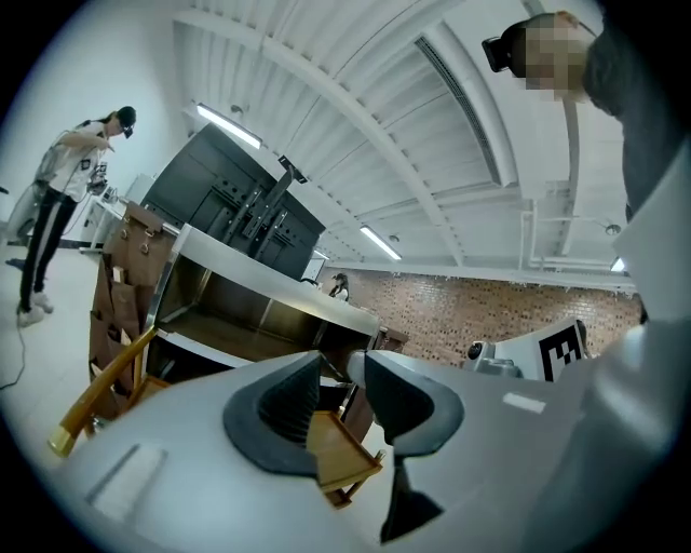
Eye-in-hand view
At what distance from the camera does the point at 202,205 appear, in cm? 67.1 cm
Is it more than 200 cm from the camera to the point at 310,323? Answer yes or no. no
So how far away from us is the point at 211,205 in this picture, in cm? 70.4 cm
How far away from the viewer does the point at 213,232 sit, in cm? 73.2 cm
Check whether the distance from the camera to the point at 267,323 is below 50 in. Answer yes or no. yes
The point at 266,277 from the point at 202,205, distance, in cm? 72.0 cm
